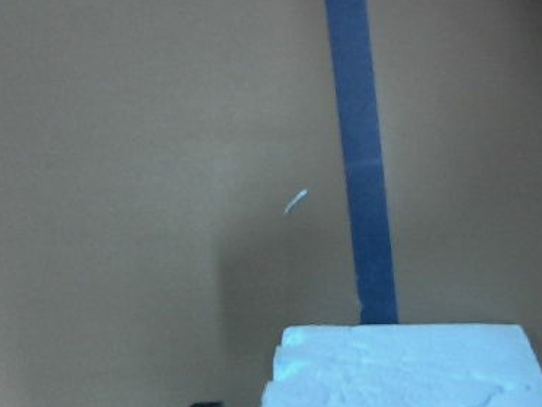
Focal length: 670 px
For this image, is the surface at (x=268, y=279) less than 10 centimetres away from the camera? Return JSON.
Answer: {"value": false}
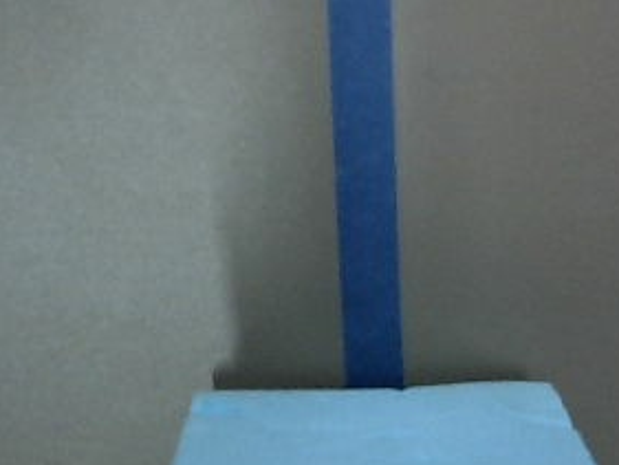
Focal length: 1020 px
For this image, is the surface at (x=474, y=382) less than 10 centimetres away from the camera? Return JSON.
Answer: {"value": false}
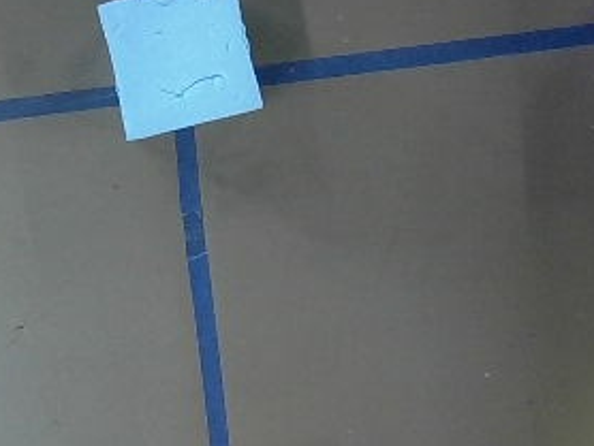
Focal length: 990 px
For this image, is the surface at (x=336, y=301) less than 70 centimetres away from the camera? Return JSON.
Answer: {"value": true}
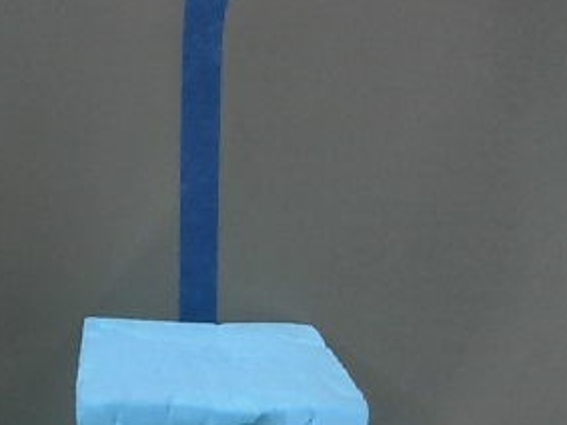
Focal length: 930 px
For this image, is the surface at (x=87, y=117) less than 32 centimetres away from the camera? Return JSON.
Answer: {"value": true}
